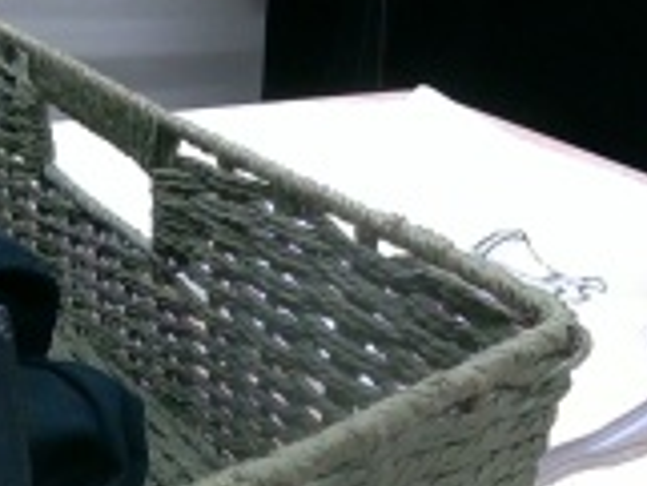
If I'm looking through this camera, how far away is pixel (395,291)?
=> 0.212 metres
At what distance from the camera does the woven basket at (339,327) appear?
=> 0.229 metres
Determine whether pixel (399,347) is positioned at a distance of less than 0.5 metres from the camera.
=> yes
distance camera pixel (636,190)
=> 0.647 metres
How far does the camera sit from pixel (126,130)?
=> 0.284 metres
Range to pixel (432,114)?
=> 0.747 metres
i need the depth for pixel (170,439)
=> 0.306 metres
What is the distance between the camera and pixel (194,102)?
=> 1.818 metres
